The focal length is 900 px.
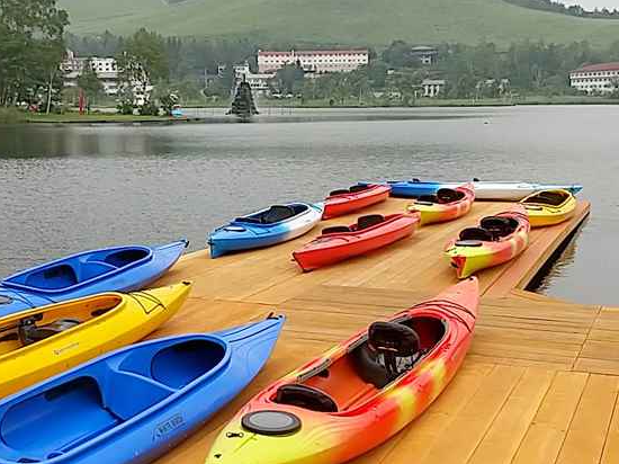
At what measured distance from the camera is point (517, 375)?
7.84 metres

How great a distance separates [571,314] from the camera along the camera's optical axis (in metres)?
9.79

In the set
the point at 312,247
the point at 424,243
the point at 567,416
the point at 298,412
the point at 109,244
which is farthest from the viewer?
the point at 109,244

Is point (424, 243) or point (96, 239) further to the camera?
point (96, 239)

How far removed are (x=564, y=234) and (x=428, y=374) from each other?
10.9 m

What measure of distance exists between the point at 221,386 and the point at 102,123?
68.3 m

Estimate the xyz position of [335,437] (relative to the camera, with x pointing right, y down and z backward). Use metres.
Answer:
(0.17, 1.34, -5.78)

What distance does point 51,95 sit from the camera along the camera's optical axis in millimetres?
78331

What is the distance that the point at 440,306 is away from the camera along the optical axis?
8404mm

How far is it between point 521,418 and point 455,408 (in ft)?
1.70

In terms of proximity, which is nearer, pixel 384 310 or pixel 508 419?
pixel 508 419

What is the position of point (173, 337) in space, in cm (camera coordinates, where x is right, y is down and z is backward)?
(-114, 89, -747)

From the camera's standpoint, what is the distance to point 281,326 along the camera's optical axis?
8.36m

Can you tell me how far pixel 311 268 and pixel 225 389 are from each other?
558 cm

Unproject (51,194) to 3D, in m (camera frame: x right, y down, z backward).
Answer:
(-7.92, -1.14, -27.25)

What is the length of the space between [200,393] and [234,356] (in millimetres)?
743

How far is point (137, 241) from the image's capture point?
20019 millimetres

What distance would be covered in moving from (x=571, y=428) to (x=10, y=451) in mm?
4016

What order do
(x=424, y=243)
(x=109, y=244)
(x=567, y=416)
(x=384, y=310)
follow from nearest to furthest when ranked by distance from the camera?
(x=567, y=416)
(x=384, y=310)
(x=424, y=243)
(x=109, y=244)

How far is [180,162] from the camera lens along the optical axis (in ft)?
126

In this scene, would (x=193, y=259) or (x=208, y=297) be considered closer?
(x=208, y=297)

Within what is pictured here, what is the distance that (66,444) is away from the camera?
20.3 ft

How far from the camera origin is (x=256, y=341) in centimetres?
782
